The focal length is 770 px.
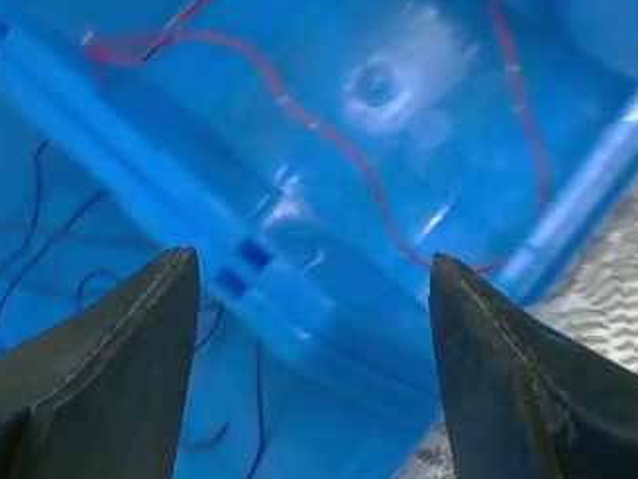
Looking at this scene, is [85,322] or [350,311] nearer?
[85,322]

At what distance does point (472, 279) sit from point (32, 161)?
284 millimetres

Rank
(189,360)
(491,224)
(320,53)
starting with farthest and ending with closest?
(320,53), (491,224), (189,360)

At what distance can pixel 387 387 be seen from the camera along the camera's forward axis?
0.800 ft

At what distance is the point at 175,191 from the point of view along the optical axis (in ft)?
0.795

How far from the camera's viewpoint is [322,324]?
22.1 centimetres

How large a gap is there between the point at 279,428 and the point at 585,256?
147 mm

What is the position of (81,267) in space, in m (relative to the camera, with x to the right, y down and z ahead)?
(-0.116, 0.013, 0.377)

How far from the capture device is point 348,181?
0.340 metres

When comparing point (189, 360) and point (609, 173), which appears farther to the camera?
point (609, 173)

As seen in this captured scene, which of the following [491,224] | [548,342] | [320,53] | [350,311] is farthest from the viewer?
[320,53]

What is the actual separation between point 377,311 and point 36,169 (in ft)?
0.635

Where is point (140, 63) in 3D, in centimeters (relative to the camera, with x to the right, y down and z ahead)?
(-8.8, -8.7, 37.4)

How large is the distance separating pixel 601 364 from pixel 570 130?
235 millimetres

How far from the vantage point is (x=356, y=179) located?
33.9 cm

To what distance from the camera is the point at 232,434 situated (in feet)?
1.128

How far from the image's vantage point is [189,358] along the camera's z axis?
143mm

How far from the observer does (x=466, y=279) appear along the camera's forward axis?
0.126 m

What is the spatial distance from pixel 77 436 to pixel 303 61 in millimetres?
294

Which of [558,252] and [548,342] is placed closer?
[548,342]

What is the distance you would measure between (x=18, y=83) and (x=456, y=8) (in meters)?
0.184

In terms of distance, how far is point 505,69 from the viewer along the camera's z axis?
32.2cm

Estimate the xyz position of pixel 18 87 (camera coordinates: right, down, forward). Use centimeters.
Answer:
(-10.6, -5.4, 26.9)
